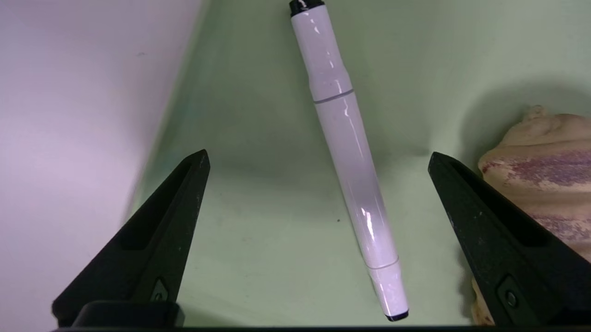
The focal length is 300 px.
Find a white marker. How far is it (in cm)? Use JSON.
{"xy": [346, 156], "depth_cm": 12.5}
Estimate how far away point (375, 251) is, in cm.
13.4
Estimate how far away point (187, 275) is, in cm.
15.3
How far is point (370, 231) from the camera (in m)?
0.132
